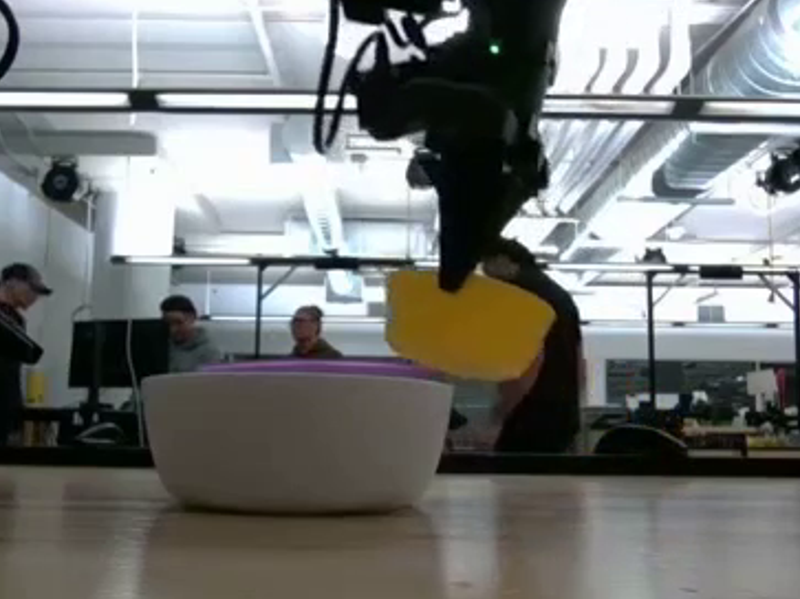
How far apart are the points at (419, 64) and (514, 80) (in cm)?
5.7
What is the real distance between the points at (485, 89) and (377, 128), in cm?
12.8
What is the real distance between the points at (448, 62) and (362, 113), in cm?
5.8
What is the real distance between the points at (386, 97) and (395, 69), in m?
0.017
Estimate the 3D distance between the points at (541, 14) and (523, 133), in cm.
6.4
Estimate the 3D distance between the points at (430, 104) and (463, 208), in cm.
8.8
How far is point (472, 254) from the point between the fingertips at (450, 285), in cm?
2.6
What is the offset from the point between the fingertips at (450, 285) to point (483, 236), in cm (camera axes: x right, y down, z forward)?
1.7, -2.6, -2.2
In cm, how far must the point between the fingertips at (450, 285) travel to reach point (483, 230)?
4.1
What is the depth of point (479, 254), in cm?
44.0
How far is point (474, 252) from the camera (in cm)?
42.8
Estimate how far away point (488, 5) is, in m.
0.401
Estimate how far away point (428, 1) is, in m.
0.418
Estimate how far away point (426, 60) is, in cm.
42.0
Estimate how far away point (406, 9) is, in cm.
43.1
